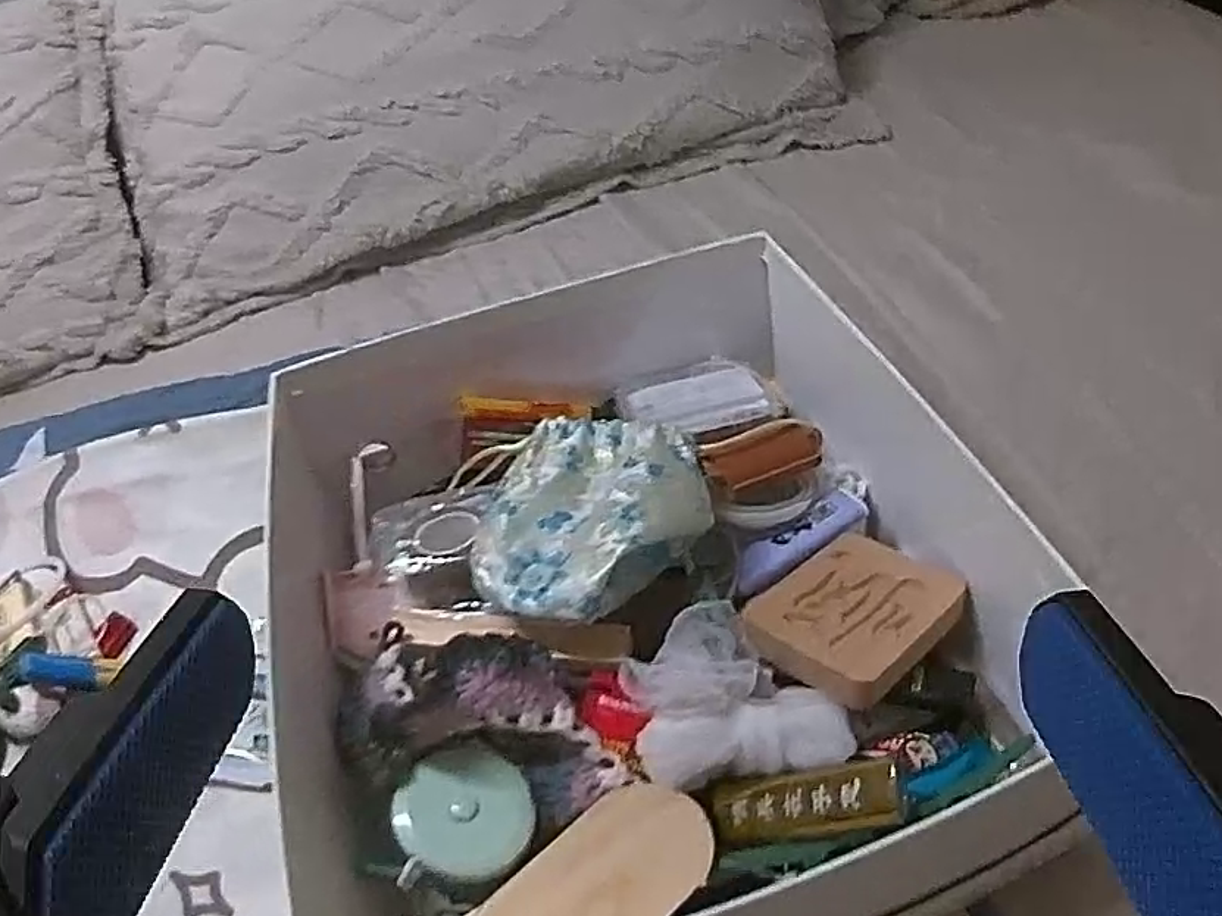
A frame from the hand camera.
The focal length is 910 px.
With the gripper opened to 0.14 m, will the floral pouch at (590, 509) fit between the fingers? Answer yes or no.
Yes
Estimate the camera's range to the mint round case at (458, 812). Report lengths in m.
It's 0.272 m away.
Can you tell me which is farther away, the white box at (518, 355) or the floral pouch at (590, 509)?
The white box is farther.
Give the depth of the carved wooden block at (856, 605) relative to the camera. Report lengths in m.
0.333 m or so.
